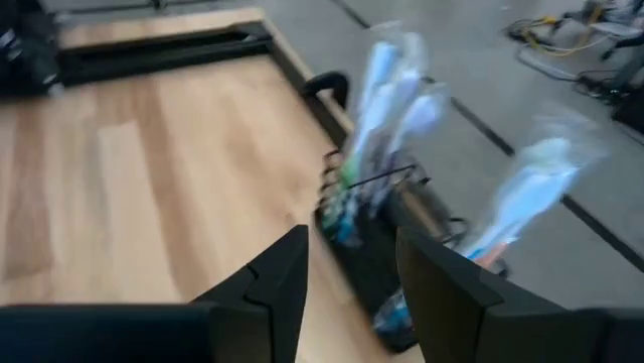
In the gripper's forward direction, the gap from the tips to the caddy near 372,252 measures seven inches.
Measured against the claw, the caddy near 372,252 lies right.
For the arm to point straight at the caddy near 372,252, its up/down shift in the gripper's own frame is five inches down.
